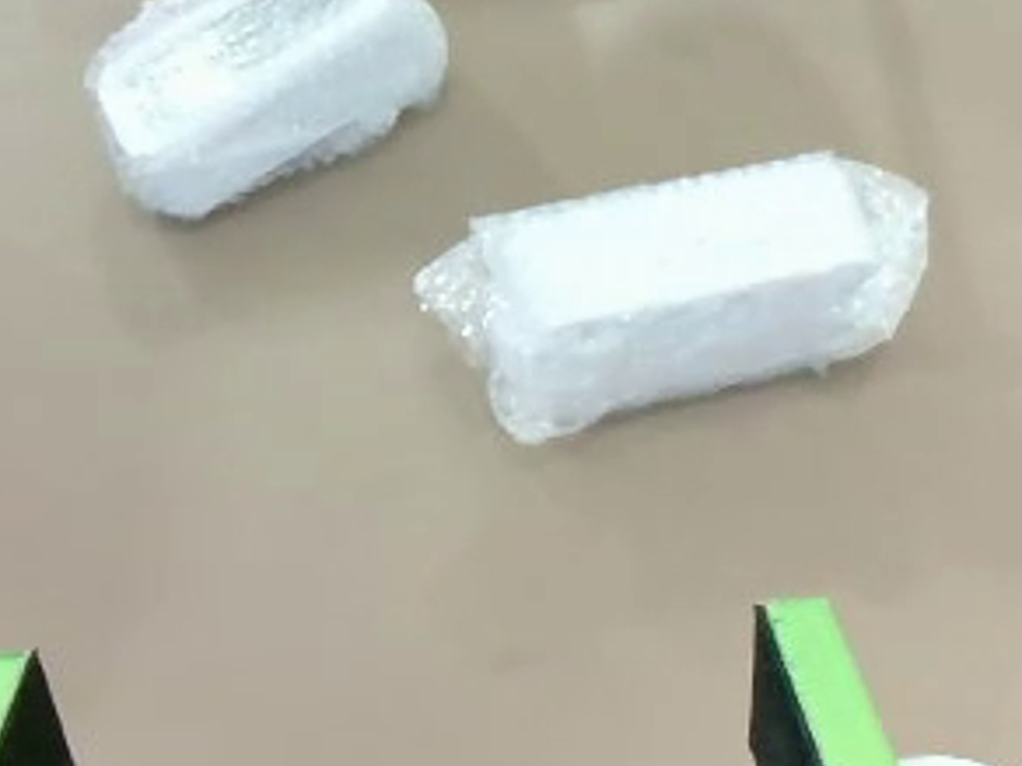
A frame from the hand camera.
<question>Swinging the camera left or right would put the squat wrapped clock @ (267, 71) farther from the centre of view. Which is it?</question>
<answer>Right</answer>
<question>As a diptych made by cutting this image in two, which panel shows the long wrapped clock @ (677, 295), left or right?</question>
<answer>Right</answer>
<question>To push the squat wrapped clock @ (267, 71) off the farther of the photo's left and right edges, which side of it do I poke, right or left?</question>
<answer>Left</answer>
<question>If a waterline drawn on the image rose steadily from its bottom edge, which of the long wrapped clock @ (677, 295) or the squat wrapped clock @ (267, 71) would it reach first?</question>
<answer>The long wrapped clock</answer>
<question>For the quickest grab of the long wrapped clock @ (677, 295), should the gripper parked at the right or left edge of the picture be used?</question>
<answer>Right</answer>
